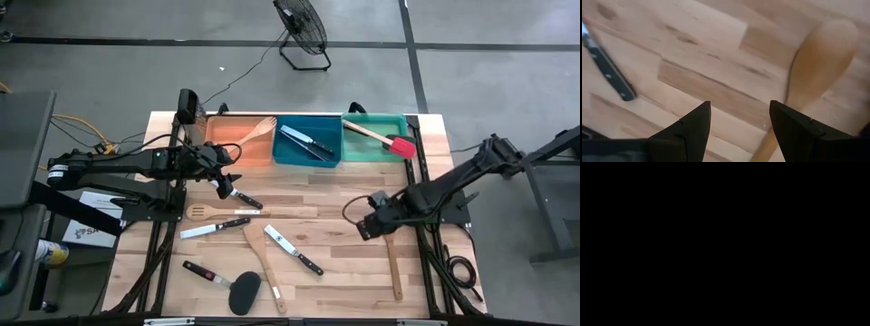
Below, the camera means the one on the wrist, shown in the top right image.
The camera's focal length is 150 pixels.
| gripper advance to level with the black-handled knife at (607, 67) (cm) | 13.2 |
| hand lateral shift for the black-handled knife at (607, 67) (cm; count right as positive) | -21.1 |
